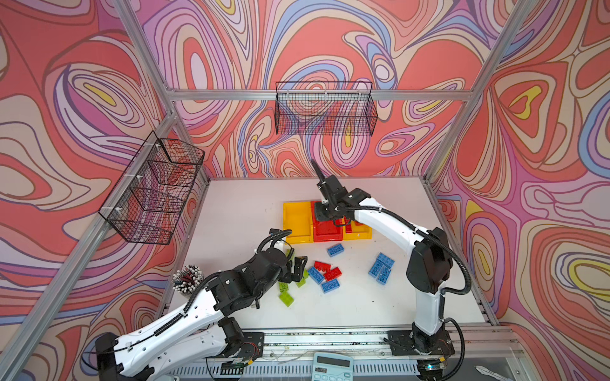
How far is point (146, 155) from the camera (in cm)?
77.3
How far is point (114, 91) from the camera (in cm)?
69.1
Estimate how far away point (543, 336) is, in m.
0.667
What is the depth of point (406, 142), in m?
1.138
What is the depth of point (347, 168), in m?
1.247
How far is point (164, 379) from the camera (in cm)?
64.9
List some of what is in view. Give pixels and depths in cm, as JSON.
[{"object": "blue lego brick", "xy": [383, 276], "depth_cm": 88.3}, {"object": "green lego brick", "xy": [288, 300], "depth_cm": 82.6}, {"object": "blue lego brick", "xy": [383, 259], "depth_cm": 92.6}, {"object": "blue lego brick", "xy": [376, 268], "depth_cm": 89.9}]
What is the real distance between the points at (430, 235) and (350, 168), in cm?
77.3
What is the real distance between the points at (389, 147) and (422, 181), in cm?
29.4
